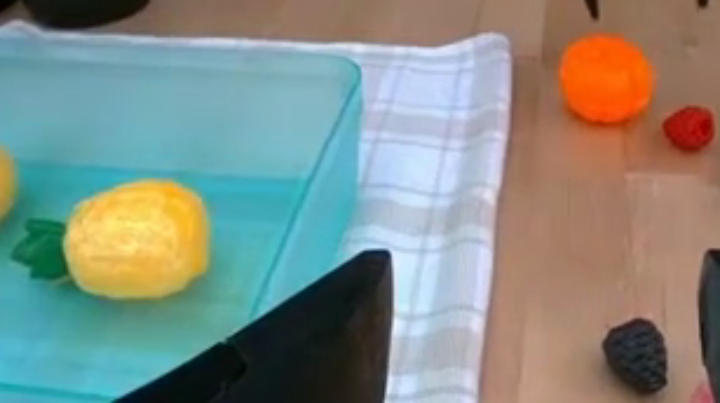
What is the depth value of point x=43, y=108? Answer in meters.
Roughly 0.398 m.

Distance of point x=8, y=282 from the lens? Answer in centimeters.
Around 34.9 cm.

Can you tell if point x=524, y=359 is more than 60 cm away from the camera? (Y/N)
N

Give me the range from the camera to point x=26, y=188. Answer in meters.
Depth: 0.398 m.

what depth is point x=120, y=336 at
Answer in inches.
It's 12.5 in away.

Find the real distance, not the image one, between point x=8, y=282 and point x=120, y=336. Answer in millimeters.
My estimate is 65 mm.

